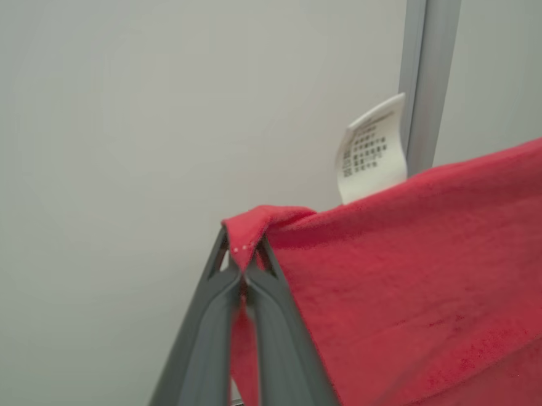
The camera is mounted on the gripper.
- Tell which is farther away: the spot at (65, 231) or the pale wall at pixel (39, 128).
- the spot at (65, 231)
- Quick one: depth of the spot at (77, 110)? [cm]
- roughly 27.1 centimeters
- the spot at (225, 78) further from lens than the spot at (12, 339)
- nope
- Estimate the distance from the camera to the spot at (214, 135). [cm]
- roughly 31.7 centimeters
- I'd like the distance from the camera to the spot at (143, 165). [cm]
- roughly 31.0 centimeters
